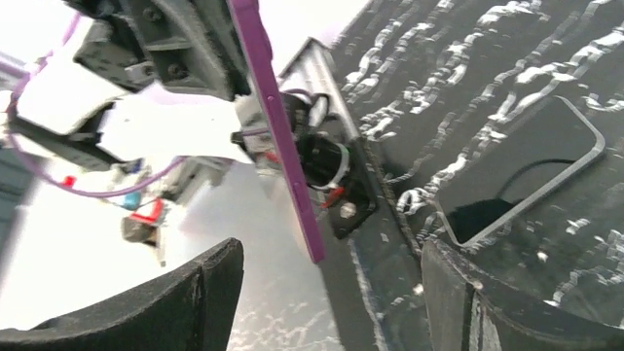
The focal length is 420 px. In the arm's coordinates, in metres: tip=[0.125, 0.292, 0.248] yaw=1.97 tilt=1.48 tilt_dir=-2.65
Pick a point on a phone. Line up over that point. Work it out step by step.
Phone: at (551, 146)
Spot straight below the gripper: (577, 347)
Error right in the picture ≈ 0.029 m (as if seen from straight overhead; perspective puts the point's pixel left of the landing spot)
Error up in the picture ≈ 0.155 m
Picture right, in the arm's axes = (cos(yaw), sin(yaw)) = (cos(1.97), sin(1.97)) = (-0.389, 0.921)
Picture up, in the arm's axes = (-sin(yaw), cos(yaw)) = (-0.921, -0.389)
Move = error right · picture right + error up · picture up = 0.029 · (-0.389, 0.921) + 0.155 · (-0.921, -0.389) = (-0.154, -0.034) m
Goal = tip + move = (0.125, 0.292) + (-0.154, -0.034) = (-0.029, 0.258) m
Length of the move = √((-0.154)² + (-0.034)²) = 0.158 m
Lined up before the move (within 0.02 m)? 0.158 ≥ 0.02, so no
